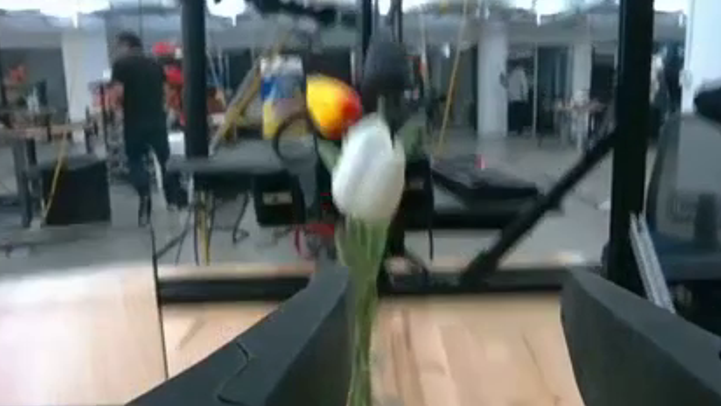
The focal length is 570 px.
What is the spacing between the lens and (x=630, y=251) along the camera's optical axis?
757mm

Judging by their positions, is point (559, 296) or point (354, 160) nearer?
point (354, 160)

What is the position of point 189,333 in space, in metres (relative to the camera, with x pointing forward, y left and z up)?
(0.687, 0.199, -0.153)

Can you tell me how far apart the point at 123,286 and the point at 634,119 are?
2.098ft

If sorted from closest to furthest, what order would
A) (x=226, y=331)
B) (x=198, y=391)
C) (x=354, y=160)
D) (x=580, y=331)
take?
(x=198, y=391) < (x=580, y=331) < (x=354, y=160) < (x=226, y=331)

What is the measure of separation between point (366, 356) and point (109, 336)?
0.151 metres

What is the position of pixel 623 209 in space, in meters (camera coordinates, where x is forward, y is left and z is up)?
(0.774, -0.374, -0.009)

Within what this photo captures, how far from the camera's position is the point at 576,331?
0.095m

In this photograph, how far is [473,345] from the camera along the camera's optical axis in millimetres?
611

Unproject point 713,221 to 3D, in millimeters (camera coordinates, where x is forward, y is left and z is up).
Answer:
(818, -538, -28)

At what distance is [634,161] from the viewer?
74.6 cm

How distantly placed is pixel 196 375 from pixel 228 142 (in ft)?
4.050

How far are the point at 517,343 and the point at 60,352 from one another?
0.447 meters

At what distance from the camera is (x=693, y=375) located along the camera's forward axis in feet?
0.205

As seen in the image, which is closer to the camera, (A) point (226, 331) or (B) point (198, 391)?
(B) point (198, 391)

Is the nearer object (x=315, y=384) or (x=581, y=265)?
(x=315, y=384)

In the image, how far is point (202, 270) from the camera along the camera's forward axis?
88.1 centimetres

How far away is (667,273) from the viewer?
0.799 meters

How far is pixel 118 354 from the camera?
316mm

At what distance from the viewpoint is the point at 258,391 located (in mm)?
63

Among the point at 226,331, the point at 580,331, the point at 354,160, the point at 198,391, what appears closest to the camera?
the point at 198,391

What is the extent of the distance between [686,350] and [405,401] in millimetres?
476

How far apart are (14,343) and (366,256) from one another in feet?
0.674
